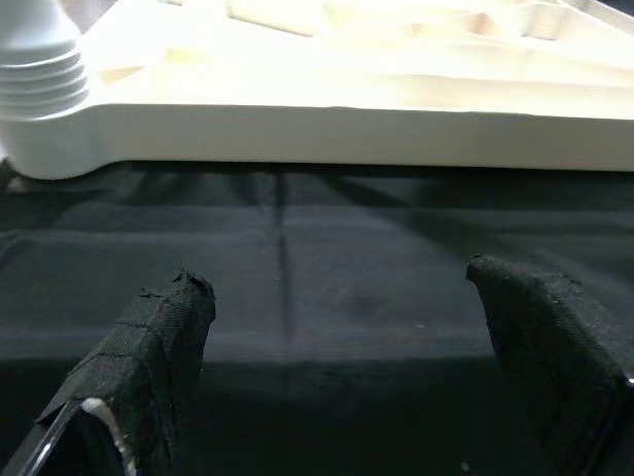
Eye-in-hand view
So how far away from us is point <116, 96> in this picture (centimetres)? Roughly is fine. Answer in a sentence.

The depth at point <116, 96> is 21 centimetres.

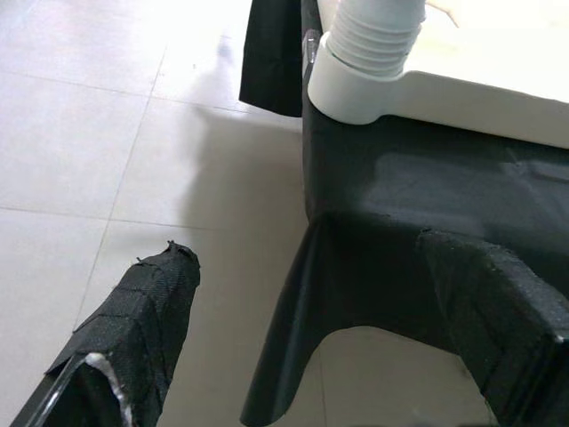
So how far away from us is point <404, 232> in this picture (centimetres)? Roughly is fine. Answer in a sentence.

The depth at point <404, 232> is 22 centimetres.

